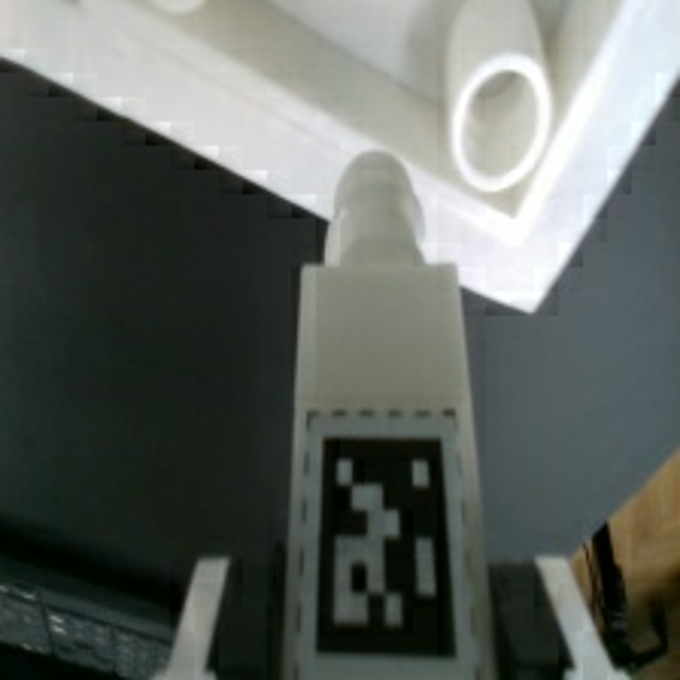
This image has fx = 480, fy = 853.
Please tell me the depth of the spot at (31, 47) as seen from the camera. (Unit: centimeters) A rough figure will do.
It's 17 cm away.
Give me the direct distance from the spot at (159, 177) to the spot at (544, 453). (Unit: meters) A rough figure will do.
I get 0.25 m.
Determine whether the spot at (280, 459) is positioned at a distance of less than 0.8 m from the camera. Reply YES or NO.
YES
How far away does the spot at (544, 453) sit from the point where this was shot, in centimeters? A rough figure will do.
Estimated at 31 cm.
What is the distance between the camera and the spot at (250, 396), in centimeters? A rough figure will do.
That's 30 cm.
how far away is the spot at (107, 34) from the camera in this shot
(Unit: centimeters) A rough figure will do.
Estimated at 16 cm.
